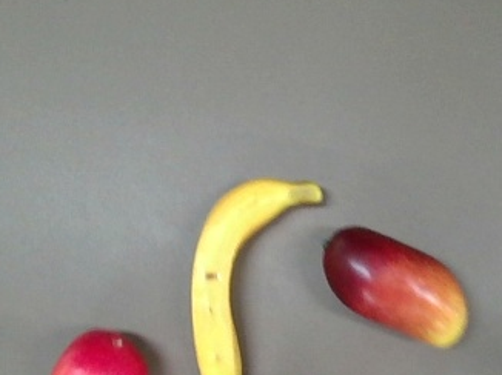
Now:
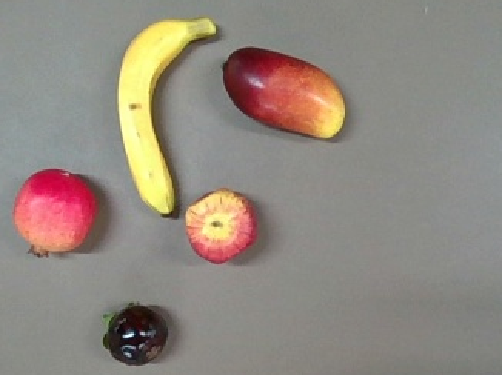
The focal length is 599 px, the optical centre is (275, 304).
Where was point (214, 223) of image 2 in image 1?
out of view
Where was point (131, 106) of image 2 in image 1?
[208, 275]
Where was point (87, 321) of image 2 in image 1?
out of view
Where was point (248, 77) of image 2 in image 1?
[353, 263]
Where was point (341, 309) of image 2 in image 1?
out of view
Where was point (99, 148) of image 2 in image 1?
[163, 307]
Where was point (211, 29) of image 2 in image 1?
[317, 196]
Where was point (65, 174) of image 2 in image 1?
[117, 341]
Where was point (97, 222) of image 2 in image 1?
out of view
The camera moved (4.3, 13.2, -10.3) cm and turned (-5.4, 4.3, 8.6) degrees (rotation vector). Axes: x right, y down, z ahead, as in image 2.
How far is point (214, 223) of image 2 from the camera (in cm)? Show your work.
Same point in image 1: out of view, so can't triangulate
Depth by eye ≈ 55.1 cm
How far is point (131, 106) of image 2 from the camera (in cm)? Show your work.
Same point in image 1: (208, 275)
Lens distortion: small
Without the rotation = (208, 275) rotated by (5.4, -4.3, -8.6) degrees = (153, 232)
Parallax in y = 232 - 106 = 126 px
Pixels from centre = 232 - 304 = -72 px
Depth = (focal length · move down - pixels from centre · move ahead) / parallax = (599 · 13.2 - (-72) · (-10.3)) / 126 = (7906.8 - 741.6) / 126 = 7165.2 / 126 = 56.9 cm
